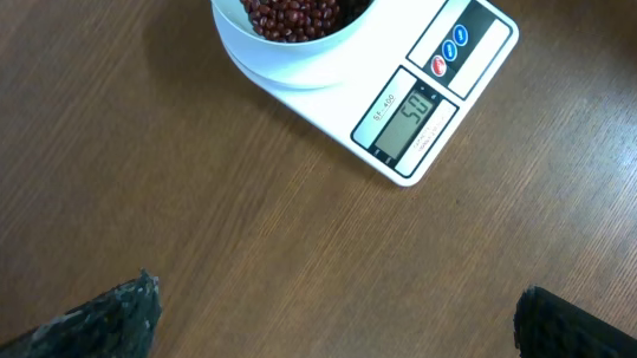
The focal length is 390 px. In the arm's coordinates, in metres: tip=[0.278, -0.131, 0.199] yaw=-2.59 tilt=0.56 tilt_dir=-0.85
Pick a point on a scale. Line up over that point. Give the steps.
Scale: at (385, 85)
Where the gripper would land: (369, 237)
Offset right in the image ~ 0.013 m
Offset up in the image ~ 0.115 m
Image right, in the arm's axes = (cos(yaw), sin(yaw)) = (cos(-2.59), sin(-2.59)) = (-0.852, -0.524)
Image up, in the arm's axes = (-sin(yaw), cos(yaw)) = (0.524, -0.852)
Move = offset right * image right + offset up * image up = 0.013 * (-0.852, -0.524) + 0.115 * (0.524, -0.852) = (0.049, -0.105) m
Target = tip + move = (0.278, -0.131) + (0.049, -0.105) = (0.327, -0.236) m
Distance to move = sqrt(0.049**2 + (-0.105)**2) = 0.116 m
Already lined up (within 0.02 m)? 0.116 >= 0.02, so no
